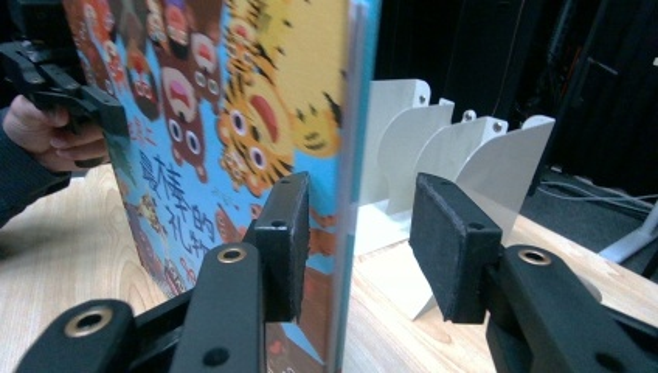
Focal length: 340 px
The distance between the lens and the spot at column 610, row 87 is 65.0in.
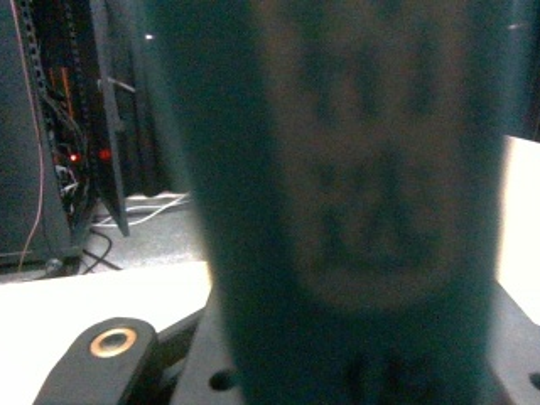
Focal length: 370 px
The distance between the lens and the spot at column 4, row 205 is 48.3in.
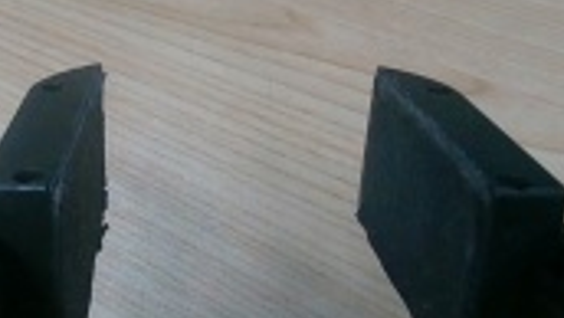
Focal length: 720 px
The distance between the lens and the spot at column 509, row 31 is 7.8in.
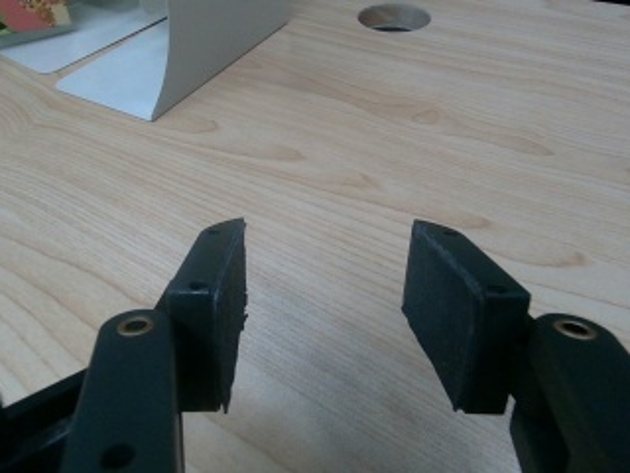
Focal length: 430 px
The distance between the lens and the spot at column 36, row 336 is 5.4in.
